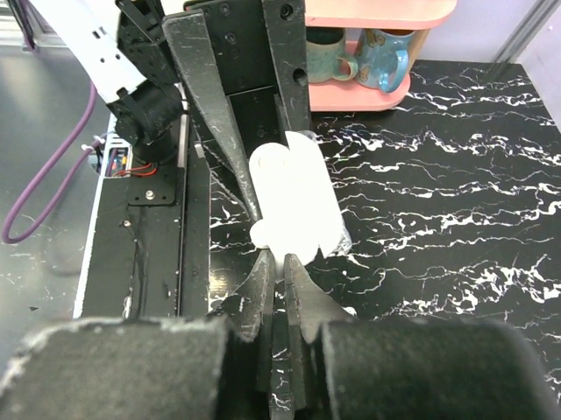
Q: Between the point at <305, 225> and the point at <494, 120>, what's the distance? Use centimetres.
A: 69.6cm
Q: Need depth of the point at <518, 28> from the camera. Use centimetres.
A: 74.7cm
Q: Which of these is closer to the viewer: the point at <36, 87> or the point at <494, 120>?
A: the point at <36, 87>
Q: Would you say the point at <407, 269> or the point at <131, 80> is farther from the camera?
A: the point at <407, 269>
Q: Please report the distance between the lens and the point at <175, 92>. Use centimetres.
A: 45.1cm
Q: Find the distance between the point at <305, 225> and the camera. Use centimetres.
A: 17.3cm
